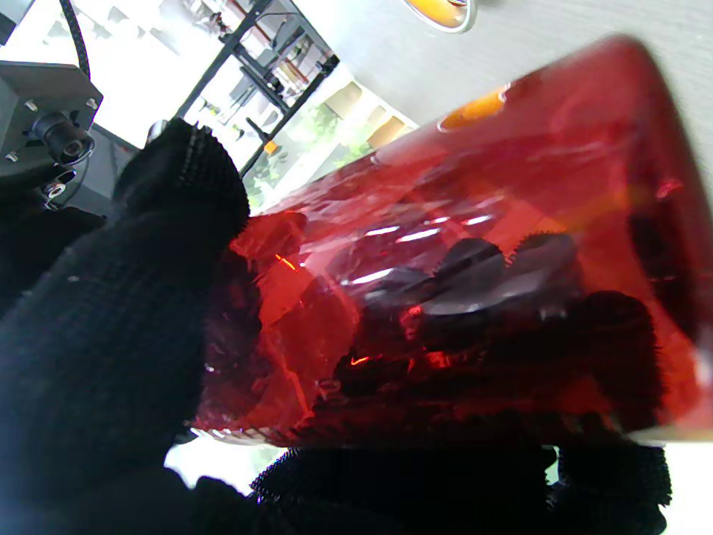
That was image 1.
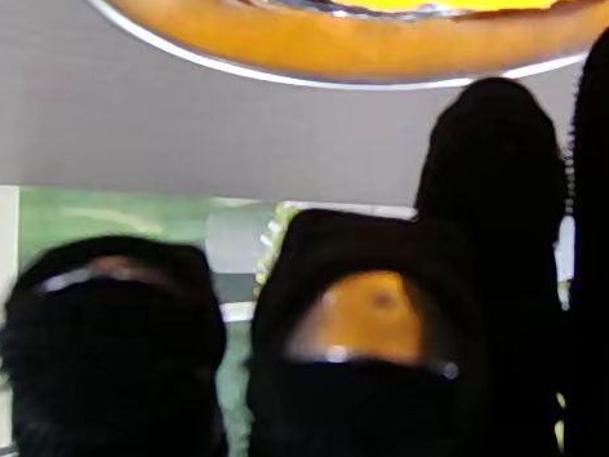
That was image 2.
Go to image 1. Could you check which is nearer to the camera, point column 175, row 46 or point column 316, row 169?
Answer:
Closer: point column 316, row 169
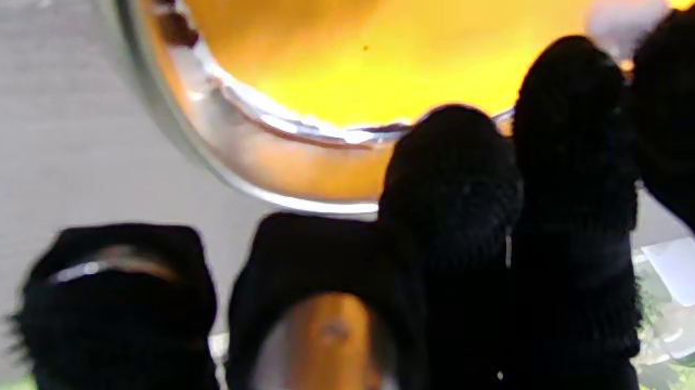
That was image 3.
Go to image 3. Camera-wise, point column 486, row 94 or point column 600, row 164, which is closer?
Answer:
Closer: point column 600, row 164
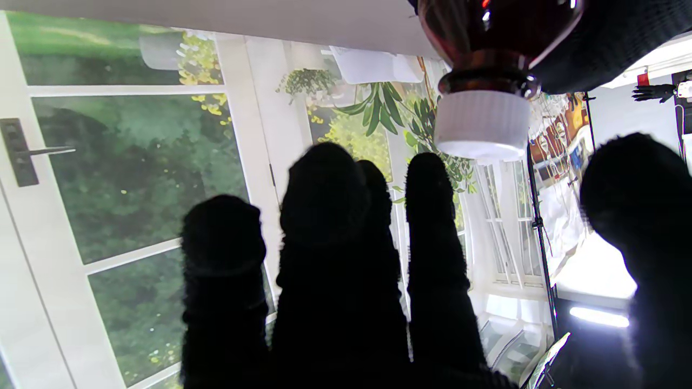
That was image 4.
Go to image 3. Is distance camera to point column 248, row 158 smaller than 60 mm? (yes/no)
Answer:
no
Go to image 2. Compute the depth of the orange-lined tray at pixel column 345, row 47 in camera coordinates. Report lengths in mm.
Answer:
177 mm.
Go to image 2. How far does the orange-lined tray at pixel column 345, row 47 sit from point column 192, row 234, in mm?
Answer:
Around 341 mm, point to point.
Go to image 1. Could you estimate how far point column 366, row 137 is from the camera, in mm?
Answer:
Looks like 904 mm.
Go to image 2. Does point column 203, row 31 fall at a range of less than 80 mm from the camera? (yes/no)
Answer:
no
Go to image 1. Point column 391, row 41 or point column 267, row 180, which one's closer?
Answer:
Point column 391, row 41.
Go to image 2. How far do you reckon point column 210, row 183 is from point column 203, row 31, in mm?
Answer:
Estimated: 282 mm.
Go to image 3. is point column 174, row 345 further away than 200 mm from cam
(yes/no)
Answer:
no
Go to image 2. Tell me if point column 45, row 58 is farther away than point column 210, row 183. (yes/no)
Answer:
no
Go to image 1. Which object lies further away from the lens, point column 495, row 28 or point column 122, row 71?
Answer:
point column 122, row 71
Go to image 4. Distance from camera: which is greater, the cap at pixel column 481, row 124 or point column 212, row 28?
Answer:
It would be point column 212, row 28.
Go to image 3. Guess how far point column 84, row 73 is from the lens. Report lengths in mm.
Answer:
Roughly 106 mm.
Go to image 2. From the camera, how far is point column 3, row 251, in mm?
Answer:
It's roughly 434 mm from the lens.
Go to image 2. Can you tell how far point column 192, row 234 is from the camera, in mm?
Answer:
Its depth is about 504 mm.
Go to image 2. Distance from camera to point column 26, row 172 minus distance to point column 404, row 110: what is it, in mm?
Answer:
It's 111 mm deeper.
